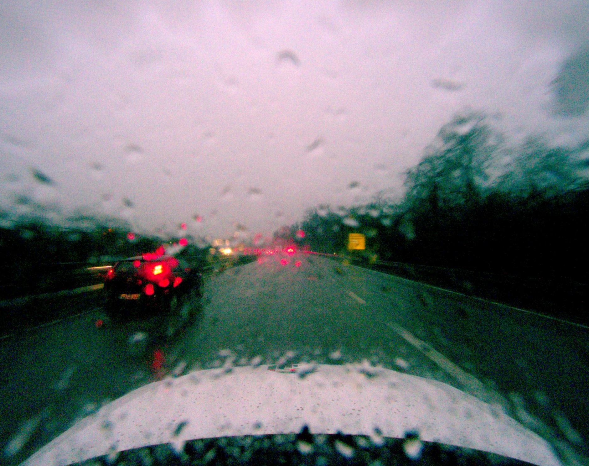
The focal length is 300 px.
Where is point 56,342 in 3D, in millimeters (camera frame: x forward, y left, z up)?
(5302, 4294, -1935)

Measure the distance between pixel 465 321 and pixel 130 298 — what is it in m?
6.94

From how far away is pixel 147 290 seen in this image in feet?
19.7

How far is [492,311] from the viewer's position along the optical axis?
24.6 feet

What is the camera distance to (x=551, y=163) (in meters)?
38.5

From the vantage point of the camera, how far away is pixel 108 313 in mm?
5633

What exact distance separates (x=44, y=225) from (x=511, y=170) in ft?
165

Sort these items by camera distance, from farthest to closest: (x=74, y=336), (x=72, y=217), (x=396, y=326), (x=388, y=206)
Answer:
(x=388, y=206) > (x=72, y=217) > (x=396, y=326) > (x=74, y=336)

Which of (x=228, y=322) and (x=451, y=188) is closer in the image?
(x=228, y=322)

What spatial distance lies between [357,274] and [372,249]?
159 inches

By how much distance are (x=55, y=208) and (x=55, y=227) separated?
1.64 m

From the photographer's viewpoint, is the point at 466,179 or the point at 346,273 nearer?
the point at 466,179

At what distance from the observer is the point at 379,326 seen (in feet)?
19.9

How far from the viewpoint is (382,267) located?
42.7 metres

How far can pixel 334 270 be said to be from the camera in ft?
144

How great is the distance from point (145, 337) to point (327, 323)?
3.54m

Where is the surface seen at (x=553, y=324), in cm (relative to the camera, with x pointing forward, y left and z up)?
(632, -537, -187)

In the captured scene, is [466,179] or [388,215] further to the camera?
[388,215]

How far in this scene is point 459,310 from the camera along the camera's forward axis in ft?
25.3

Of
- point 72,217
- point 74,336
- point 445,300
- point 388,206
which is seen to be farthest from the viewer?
point 388,206

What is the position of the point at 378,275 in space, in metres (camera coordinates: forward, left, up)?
(42.69, -11.78, -5.89)

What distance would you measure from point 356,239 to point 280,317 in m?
38.0

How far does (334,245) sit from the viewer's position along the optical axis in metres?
44.0
